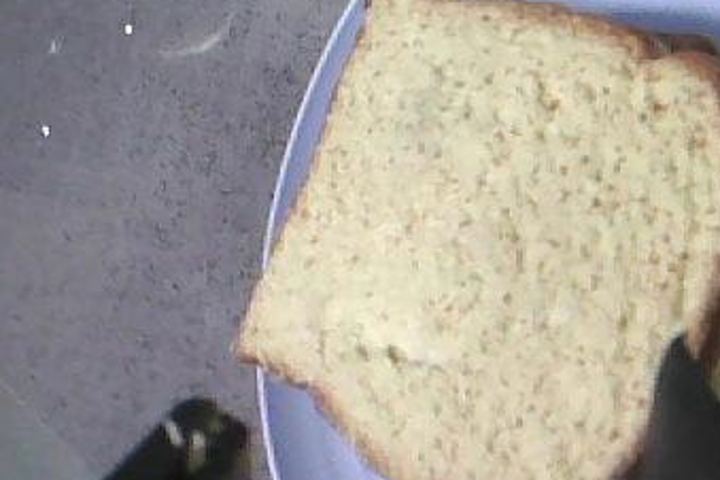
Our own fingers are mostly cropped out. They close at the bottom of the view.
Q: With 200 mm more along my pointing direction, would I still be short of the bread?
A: No
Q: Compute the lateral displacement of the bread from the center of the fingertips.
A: Right 16 mm
